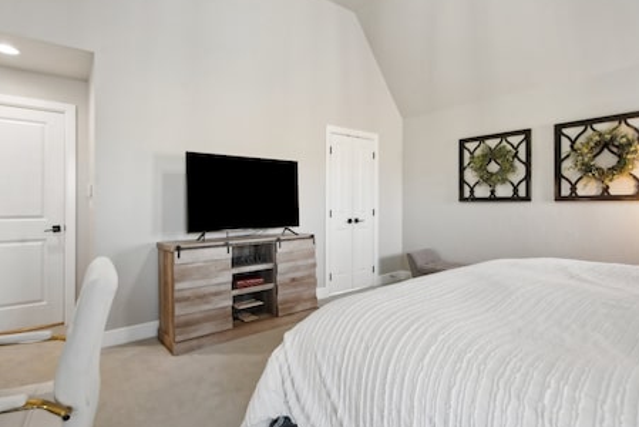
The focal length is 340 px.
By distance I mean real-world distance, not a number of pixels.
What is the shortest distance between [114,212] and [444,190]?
3.99m

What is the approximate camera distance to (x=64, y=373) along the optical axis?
947 mm

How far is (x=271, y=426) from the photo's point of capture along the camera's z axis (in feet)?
4.14

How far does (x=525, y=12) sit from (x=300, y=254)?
3.26 meters

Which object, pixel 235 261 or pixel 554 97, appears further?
pixel 554 97

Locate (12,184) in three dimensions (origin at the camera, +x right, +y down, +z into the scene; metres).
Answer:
(-2.72, -0.26, 2.83)

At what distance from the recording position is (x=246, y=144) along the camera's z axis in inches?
138

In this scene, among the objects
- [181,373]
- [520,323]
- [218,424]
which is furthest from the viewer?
[181,373]

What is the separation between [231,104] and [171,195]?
1.10m

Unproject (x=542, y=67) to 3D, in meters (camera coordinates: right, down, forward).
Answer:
(2.35, -1.56, 3.88)

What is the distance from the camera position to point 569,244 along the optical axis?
386 centimetres

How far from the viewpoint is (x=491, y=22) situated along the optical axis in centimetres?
378

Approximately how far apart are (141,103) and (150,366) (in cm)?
213

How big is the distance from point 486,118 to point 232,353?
3.98 meters

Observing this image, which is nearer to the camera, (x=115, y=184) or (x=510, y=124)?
(x=115, y=184)

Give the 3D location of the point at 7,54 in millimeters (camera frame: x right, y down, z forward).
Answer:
(-2517, -1277, 2588)

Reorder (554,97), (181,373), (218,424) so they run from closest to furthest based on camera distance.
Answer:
1. (218,424)
2. (181,373)
3. (554,97)

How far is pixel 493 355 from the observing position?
3.06 feet

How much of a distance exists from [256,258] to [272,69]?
204cm

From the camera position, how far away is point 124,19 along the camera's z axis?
2771 mm

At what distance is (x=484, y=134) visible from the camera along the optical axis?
14.6 feet

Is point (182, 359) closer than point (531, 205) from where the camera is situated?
Yes

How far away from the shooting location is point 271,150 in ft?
12.2
